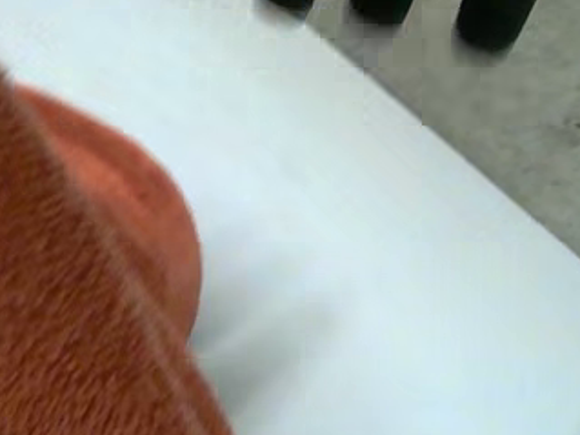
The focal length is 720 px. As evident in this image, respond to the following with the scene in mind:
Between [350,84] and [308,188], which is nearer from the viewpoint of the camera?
[308,188]

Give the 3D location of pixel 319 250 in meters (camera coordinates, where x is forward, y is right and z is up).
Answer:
(0.373, 0.014, -0.017)

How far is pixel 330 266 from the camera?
0.368m

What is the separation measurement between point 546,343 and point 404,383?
6.09 inches

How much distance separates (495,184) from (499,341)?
0.237 meters

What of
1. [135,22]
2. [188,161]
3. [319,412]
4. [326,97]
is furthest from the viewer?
[326,97]

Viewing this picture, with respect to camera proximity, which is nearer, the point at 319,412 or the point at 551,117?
the point at 319,412

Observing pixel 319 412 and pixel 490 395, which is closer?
pixel 319 412

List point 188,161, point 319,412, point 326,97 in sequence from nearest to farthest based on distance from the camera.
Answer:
point 319,412, point 188,161, point 326,97

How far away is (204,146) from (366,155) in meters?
0.155

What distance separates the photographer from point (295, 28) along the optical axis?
2.073 ft

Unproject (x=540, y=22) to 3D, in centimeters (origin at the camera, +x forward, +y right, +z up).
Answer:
(58.6, 19.2, 15.1)

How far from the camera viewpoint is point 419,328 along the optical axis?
14.80 inches

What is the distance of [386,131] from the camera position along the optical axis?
565 mm

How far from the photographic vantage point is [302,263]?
1.171 feet

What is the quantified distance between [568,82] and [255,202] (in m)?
0.332

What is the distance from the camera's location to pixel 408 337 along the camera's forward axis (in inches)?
14.34

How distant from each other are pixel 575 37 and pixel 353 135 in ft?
0.653

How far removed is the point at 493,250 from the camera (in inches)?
20.21

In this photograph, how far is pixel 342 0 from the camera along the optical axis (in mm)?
651

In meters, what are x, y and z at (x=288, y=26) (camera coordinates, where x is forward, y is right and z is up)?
(0.622, -0.002, 0.165)

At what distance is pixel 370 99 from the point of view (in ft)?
1.964

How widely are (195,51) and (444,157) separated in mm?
236
